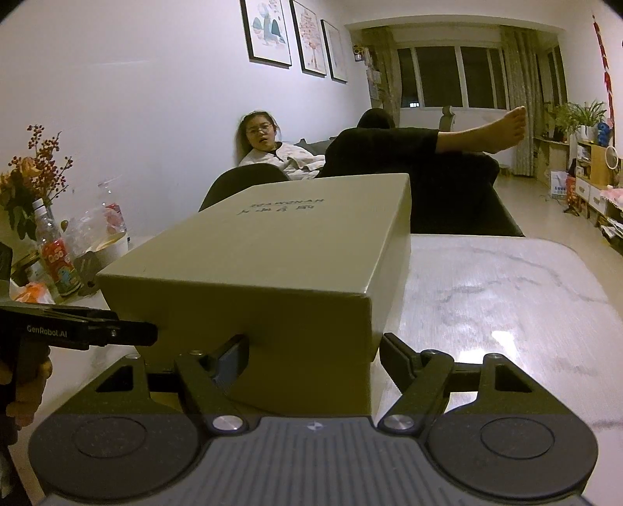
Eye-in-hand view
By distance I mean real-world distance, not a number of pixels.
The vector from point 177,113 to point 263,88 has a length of 27.3 inches.
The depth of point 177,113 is 37.6 inches.
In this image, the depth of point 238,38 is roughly 46.1 inches.
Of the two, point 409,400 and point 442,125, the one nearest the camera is point 409,400.
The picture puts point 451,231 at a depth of 28.8 inches.
